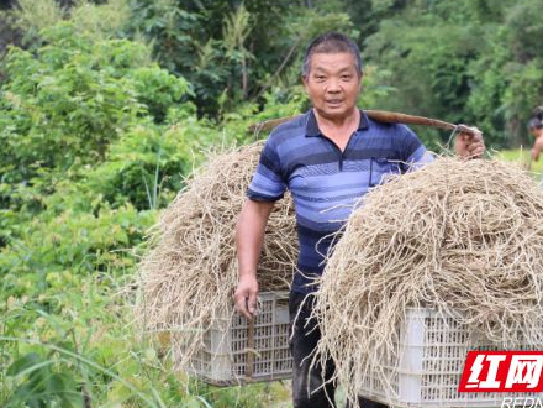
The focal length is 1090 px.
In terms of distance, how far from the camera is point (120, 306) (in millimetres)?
5860

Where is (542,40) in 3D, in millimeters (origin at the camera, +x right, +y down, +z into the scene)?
(8997, -5432, 35985)

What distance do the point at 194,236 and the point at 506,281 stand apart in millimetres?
1458

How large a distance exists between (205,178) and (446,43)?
36.0 meters

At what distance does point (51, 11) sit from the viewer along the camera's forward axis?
40.7ft

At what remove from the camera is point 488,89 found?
3608 cm

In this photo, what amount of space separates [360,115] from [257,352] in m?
1.01

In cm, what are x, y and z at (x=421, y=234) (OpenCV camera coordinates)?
(48, 10, 348)

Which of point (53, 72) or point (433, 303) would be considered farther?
point (53, 72)

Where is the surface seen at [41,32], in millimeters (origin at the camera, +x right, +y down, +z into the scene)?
(-2128, -1581, 10155)

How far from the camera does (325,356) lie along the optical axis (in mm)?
3964

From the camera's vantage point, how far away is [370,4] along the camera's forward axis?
45.3 m

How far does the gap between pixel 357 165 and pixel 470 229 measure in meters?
0.71

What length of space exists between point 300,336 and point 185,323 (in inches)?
18.0

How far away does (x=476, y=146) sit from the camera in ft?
13.2

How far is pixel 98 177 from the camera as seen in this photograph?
8.31 meters

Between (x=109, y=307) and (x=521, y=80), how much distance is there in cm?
2951

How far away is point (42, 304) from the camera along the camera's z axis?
21.1ft

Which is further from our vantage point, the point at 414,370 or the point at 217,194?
the point at 217,194

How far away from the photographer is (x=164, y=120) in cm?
998

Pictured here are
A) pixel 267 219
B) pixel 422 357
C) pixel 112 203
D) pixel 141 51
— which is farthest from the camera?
pixel 141 51

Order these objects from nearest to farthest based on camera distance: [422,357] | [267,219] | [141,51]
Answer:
[422,357] → [267,219] → [141,51]

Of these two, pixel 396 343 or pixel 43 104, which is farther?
pixel 43 104
